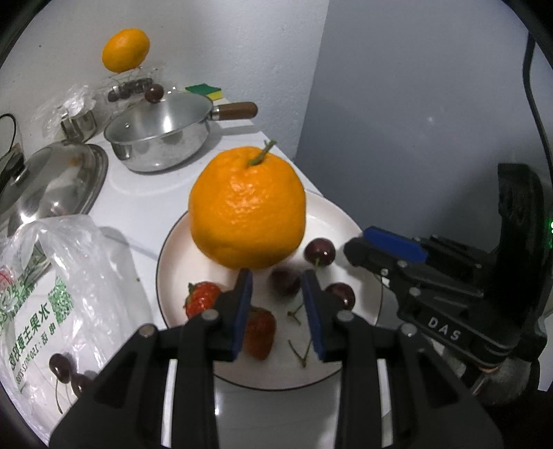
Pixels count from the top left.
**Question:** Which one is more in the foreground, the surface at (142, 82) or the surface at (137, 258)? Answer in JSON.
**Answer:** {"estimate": "surface at (137, 258)"}

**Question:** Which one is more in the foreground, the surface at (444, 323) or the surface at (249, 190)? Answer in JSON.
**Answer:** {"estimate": "surface at (444, 323)"}

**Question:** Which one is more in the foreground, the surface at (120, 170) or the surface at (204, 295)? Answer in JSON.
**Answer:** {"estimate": "surface at (204, 295)"}

